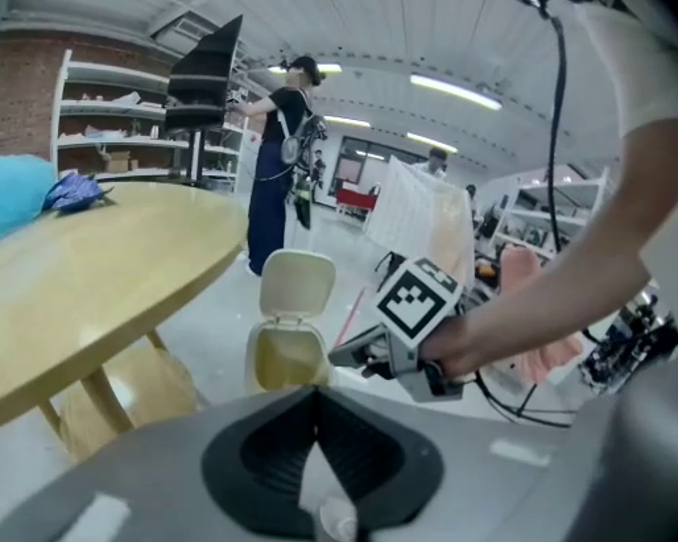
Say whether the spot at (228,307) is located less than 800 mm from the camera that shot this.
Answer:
Nope.
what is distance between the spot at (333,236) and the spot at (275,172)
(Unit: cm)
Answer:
205.8 cm.
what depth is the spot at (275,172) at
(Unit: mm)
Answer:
1215 mm.
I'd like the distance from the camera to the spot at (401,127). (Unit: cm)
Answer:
459.7 cm.
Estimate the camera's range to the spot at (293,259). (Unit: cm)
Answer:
44.6 cm.
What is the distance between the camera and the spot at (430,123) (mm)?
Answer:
3879 mm.
